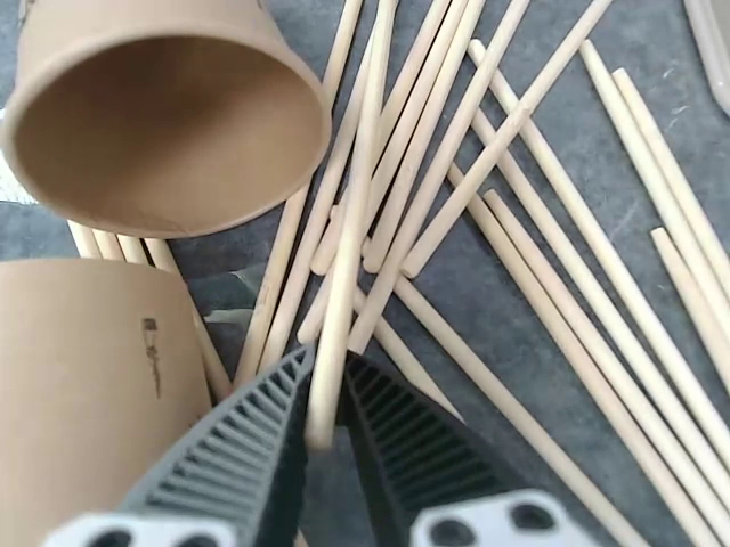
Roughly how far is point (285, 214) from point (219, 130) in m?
0.039

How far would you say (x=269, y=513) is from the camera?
0.075m

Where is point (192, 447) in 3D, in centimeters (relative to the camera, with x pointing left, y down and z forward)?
(2.8, 2.9, 8.5)

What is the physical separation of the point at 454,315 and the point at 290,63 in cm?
8.7

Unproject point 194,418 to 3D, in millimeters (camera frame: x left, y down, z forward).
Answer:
(35, 30, 107)

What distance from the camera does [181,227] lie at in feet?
0.513

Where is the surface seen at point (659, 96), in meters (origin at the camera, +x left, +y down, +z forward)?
(-0.105, -0.063, 0.183)

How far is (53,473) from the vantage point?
0.268ft

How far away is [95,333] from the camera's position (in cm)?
9.4

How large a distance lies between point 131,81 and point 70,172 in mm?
46

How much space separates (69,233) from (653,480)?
7.33 inches

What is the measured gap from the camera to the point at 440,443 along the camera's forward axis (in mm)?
87

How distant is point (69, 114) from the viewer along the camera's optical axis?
5.40 inches

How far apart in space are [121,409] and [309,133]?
8.8 cm

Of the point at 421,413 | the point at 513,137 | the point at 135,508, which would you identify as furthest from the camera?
the point at 513,137

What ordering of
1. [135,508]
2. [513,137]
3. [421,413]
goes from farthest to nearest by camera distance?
[513,137], [421,413], [135,508]

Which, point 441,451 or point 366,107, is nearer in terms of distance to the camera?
point 441,451

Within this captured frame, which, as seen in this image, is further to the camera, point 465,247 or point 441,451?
point 465,247

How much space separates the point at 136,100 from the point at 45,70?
0.075m

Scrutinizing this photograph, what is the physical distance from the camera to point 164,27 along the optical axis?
0.093 meters

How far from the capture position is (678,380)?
0.149 m

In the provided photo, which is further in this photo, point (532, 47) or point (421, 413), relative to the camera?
point (532, 47)

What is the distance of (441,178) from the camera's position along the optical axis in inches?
6.41
